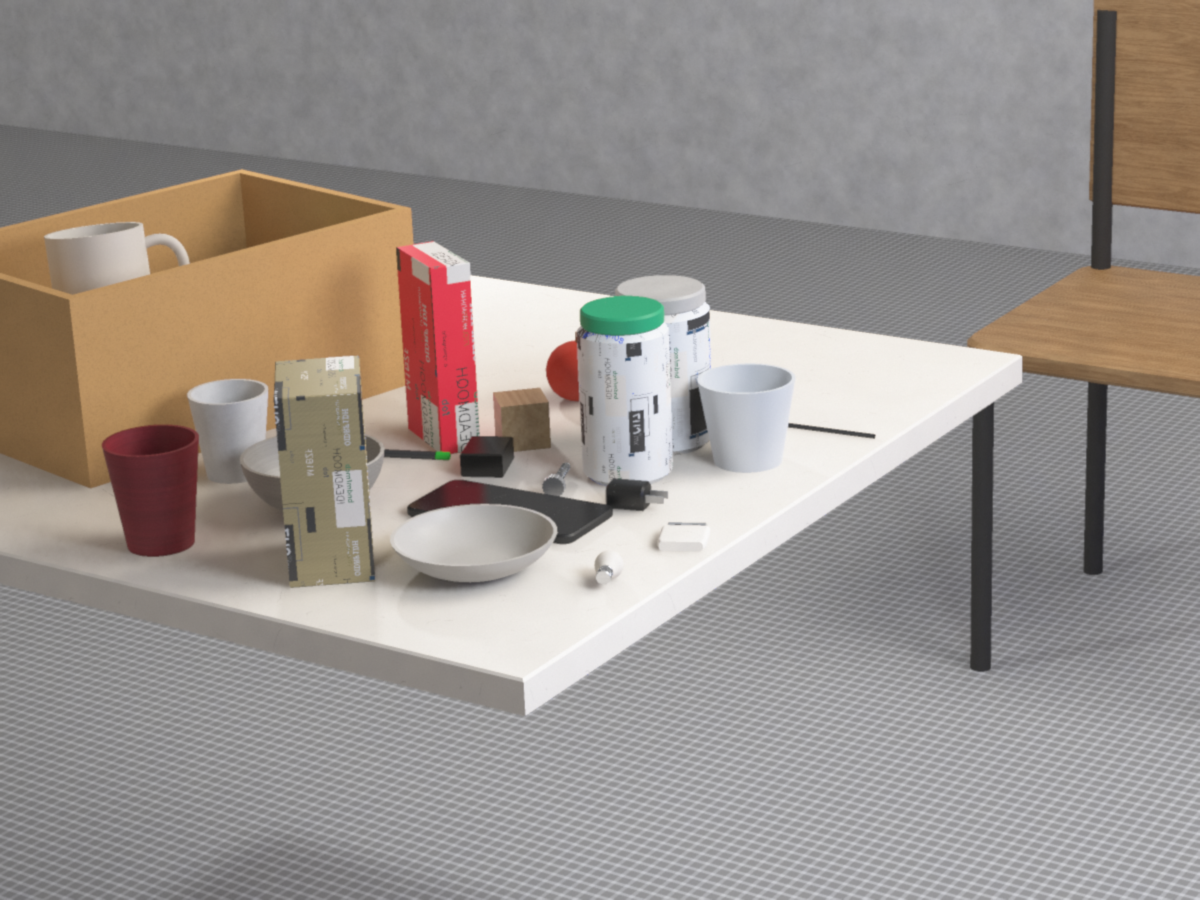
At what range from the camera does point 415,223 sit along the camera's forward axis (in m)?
5.83

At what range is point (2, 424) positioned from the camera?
7.590 feet

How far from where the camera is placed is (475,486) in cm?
217.7

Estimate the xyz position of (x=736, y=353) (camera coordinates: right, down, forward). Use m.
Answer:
(0.133, -0.094, 2.522)

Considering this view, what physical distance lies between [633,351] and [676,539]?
18.1cm

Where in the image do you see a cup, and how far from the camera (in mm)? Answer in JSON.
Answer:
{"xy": [155, 486], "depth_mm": 2049}

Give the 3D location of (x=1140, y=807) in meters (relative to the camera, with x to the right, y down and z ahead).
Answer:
(0.644, 0.426, 3.083)

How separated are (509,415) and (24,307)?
1.407ft

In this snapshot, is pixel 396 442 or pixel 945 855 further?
pixel 945 855

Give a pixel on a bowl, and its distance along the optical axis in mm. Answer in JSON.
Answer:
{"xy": [474, 541], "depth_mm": 2064}

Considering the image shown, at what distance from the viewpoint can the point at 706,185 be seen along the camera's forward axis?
582.4 cm

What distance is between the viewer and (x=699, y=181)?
19.130ft

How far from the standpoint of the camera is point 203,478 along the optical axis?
2246 millimetres

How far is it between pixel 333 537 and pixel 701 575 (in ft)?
0.94

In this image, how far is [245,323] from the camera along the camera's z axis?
2315mm

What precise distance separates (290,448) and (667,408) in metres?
0.36

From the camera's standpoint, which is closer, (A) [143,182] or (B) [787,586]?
(B) [787,586]

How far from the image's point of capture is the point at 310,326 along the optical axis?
2.37 meters

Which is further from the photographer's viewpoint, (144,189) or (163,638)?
(144,189)
